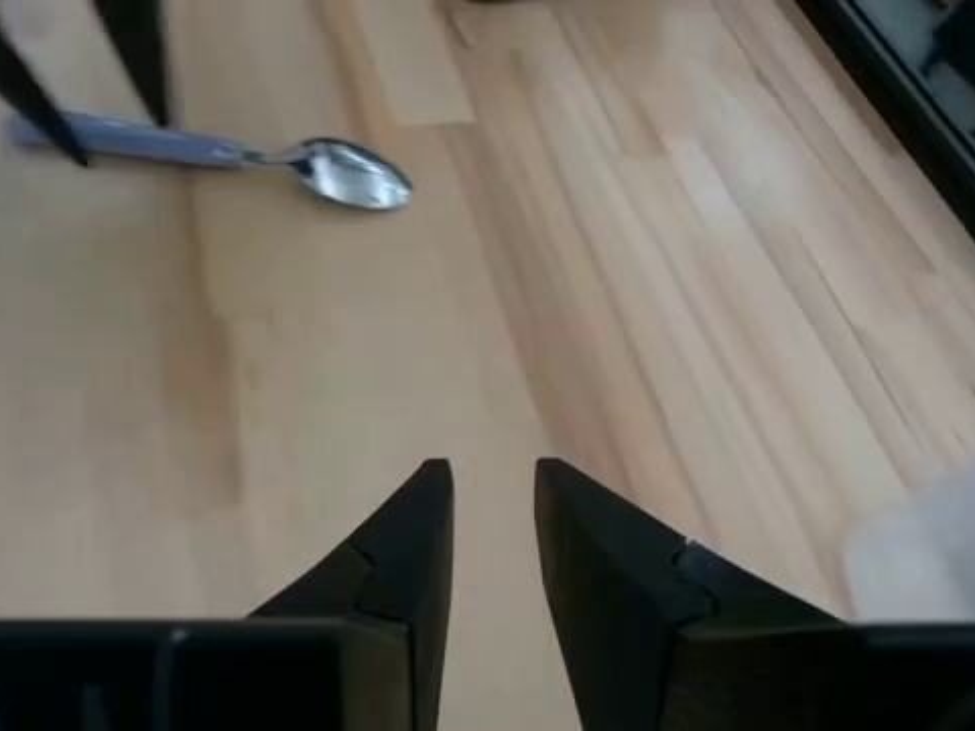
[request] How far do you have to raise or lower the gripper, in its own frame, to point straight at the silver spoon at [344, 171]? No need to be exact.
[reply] up by 4 centimeters
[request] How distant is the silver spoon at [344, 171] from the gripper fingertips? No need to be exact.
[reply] 21 centimeters
